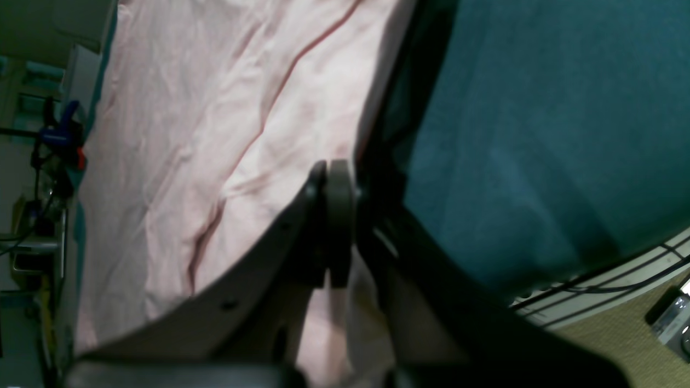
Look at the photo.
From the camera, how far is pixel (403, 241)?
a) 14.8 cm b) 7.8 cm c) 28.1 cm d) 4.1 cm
b
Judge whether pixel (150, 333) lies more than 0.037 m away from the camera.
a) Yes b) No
a
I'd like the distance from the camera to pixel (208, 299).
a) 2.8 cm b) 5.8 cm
b
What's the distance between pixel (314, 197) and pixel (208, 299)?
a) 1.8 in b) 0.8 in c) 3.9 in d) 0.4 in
a
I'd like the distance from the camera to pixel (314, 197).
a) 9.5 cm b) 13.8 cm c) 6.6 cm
a
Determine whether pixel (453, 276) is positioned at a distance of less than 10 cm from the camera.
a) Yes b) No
a
